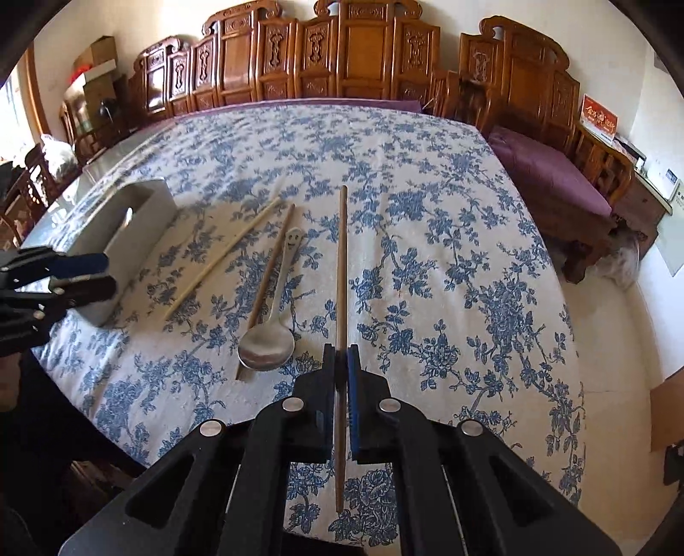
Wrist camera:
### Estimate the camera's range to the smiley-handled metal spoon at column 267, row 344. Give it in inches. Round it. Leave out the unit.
8

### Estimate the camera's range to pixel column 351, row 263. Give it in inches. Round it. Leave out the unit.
10

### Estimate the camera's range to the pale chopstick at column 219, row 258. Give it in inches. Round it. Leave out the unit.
10

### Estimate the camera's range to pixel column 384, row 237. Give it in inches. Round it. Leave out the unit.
11

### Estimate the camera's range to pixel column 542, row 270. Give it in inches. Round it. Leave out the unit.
10

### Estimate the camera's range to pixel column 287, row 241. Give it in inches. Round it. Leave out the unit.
10

